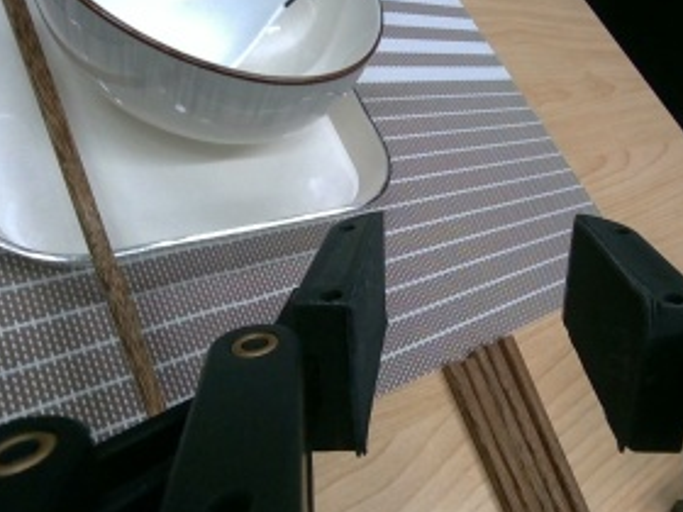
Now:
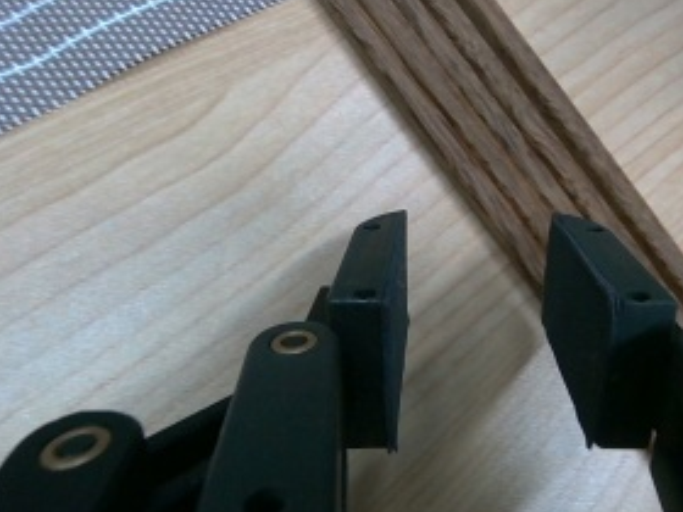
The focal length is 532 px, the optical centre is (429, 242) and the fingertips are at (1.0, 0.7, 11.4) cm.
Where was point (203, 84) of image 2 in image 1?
[381, 429]
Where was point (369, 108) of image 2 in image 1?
[468, 462]
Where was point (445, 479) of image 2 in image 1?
out of view
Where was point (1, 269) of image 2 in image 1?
out of view
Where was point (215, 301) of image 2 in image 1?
out of view
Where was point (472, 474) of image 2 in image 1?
out of view
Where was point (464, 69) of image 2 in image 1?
[525, 450]
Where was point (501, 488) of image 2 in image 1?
out of view
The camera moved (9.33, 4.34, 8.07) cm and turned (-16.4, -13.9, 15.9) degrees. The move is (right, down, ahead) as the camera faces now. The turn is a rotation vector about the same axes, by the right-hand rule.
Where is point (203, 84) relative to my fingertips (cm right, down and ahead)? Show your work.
Match in image 1: (381, 429)
Lens distortion: small
With the camera's turn undone = (381, 429) rotated by (16.4, 13.9, -15.9) degrees = (540, 260)
Parallax in x = 540 - 203 = 337 px
Pixels from centre = 540 - 429 = 111 px
Depth = (focal length * move right - pixels from centre * move ahead) / parallax = (532 * 9.33 - 111 * 8.07) / 337 = (4963.56 - 895.77) / 337 = 4067.79 / 337 = 12.1 cm
Right of the camera = (x - centre x) * depth / focal length = (203 - 429) * 12.1 / 532 = -5.1 cm
Down from the camera = (y - centre y) * depth / focal length = (84 - 242) * 12.1 / 532 = -3.6 cm
Offset = (right, down, depth) - fingertips = (-5.1, -3.6, 12.1) - (1.0, 0.7, 11.4) = (-6.1, -4.3, 0.7) cm
If I closed now, would that point be between the fingertips? no
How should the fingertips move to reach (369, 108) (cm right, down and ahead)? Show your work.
Match in image 1: (468, 462)
Lens distortion: small
With the camera's turn undone = (468, 462) rotated by (16.4, 13.9, -15.9) degrees = (633, 271)
Parallax in x = 633 - 369 = 264 px
Pixels from centre = 633 - 429 = 204 px
Depth = (focal length * move right - pixels from centre * move ahead) / parallax = (532 * 9.33 - 204 * 8.07) / 264 = (4963.56 - 1646.28) / 264 = 3317.28 / 264 = 12.6 cm
Right of the camera = (x - centre x) * depth / focal length = (369 - 429) * 12.6 / 532 = -1.4 cm
Down from the camera = (y - centre y) * depth / focal length = (108 - 242) * 12.6 / 532 = -3.2 cm
Offset = (right, down, depth) - fingertips = (-1.4, -3.2, 12.6) - (1.0, 0.7, 11.4) = (-2.4, -3.9, 1.2) cm
If I closed now, would that point be between the fingertips? no
